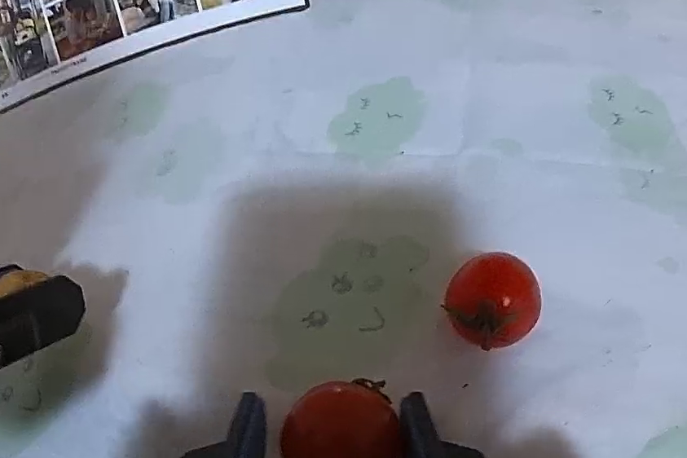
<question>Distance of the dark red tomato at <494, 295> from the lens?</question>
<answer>approximately 0.126 meters</answer>
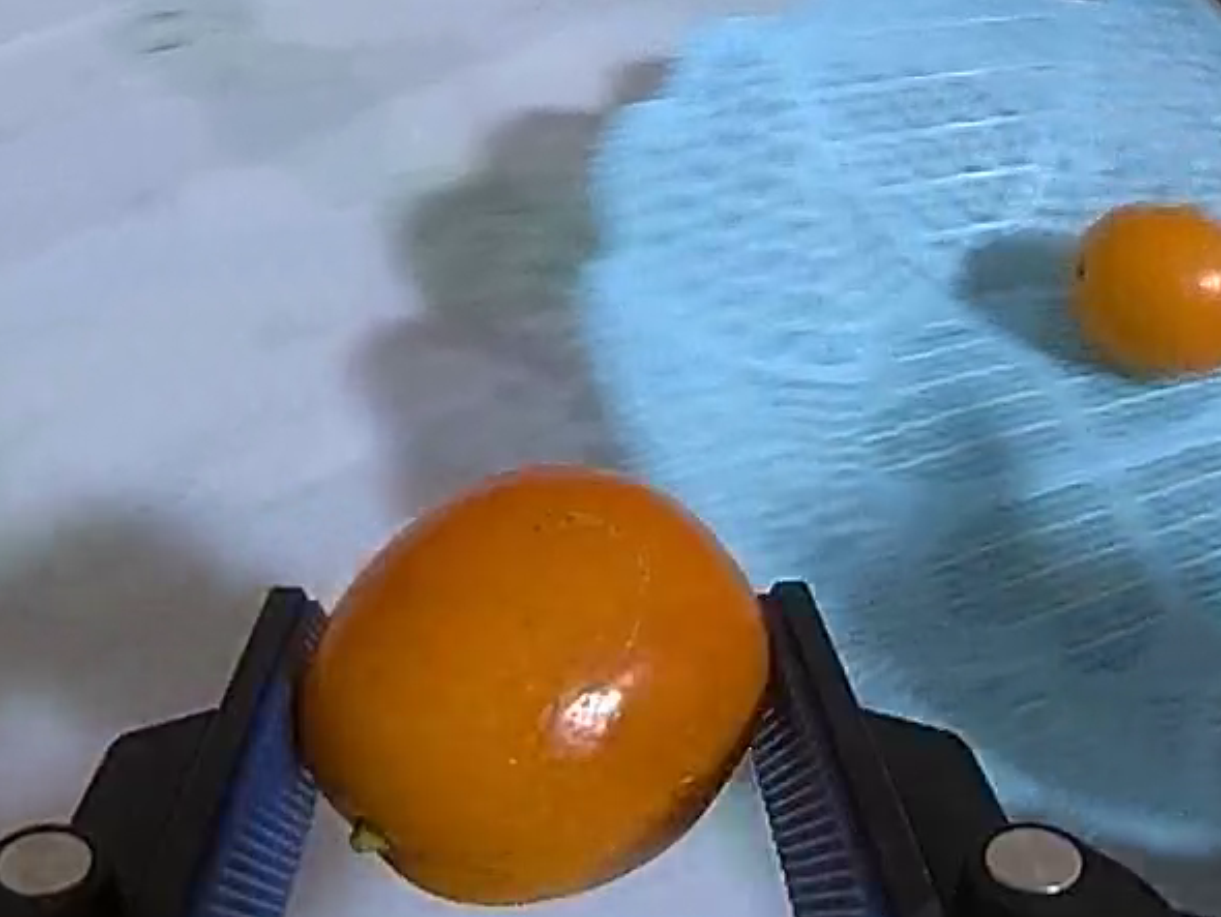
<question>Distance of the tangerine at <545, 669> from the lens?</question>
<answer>approximately 0.097 meters</answer>
